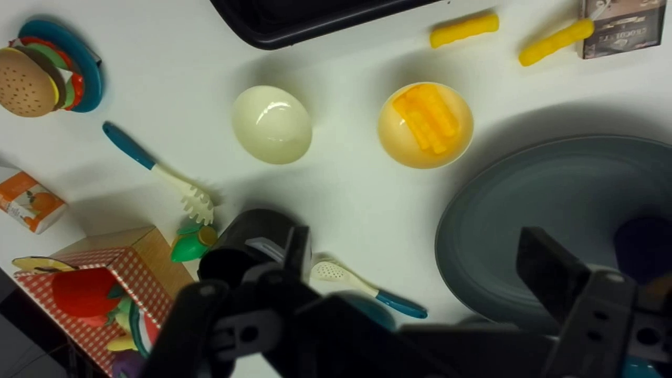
- Report the depth value at the pale cream small bowl located at [272, 128].
- 0.405 m.
- If I'm looking through this camera, how far away is the spot at [596, 293]?
- 0.103 m.
- Estimate, in the real 3D scene, the distance from the black tray located at [315, 26] to the large grey plate located at [499, 210].
- 0.254 m.
- Say the depth of the large grey plate located at [499, 210].
- 0.396 m.
- between the spot at [294, 129] and the black tray located at [315, 26] which is further from camera
- The spot at [294, 129].
- Please tell me the depth of the spot at [416, 232] as seen from the camera.
- 0.440 m.
- In this picture, how far from the camera is the yellow small bowl located at [391, 144]?
- 0.355 m.
